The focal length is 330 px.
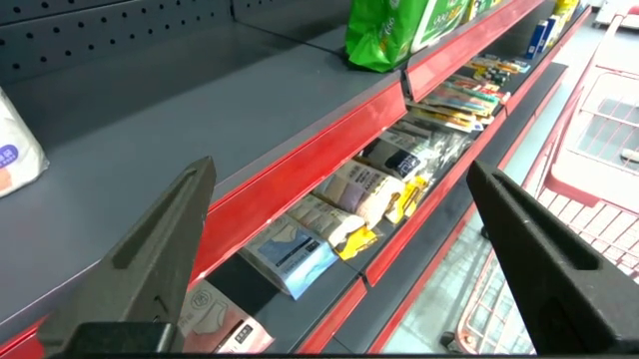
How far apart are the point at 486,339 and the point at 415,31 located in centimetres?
103.9

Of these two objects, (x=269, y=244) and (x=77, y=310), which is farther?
(x=269, y=244)

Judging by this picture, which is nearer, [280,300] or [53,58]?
[53,58]

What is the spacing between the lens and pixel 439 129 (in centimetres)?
94.0

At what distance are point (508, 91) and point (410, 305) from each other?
33.02 inches

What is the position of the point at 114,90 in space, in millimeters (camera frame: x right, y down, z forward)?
(-225, -104, 362)

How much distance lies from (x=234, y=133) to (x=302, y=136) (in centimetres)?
6.0

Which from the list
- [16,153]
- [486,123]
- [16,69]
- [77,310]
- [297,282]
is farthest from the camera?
[486,123]

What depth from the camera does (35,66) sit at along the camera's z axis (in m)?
0.367

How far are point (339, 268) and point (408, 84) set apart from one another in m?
0.408

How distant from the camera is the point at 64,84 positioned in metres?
0.369

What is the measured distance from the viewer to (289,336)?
568mm

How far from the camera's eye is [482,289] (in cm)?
116.9

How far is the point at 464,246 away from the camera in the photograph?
131.6cm

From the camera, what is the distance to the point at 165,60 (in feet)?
1.374

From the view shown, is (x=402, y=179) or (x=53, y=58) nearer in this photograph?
(x=53, y=58)

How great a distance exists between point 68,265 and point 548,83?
7.830ft

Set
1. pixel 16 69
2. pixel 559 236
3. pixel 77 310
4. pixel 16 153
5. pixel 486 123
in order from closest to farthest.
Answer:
1. pixel 77 310
2. pixel 559 236
3. pixel 16 153
4. pixel 16 69
5. pixel 486 123

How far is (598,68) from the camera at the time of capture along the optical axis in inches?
30.33

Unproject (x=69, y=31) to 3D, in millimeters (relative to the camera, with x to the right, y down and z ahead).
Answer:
(-287, -176, 378)

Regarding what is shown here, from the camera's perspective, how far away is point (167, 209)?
10.2cm

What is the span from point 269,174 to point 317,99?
0.106 m

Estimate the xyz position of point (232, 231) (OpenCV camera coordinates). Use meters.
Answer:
(-0.065, 0.035, 0.246)
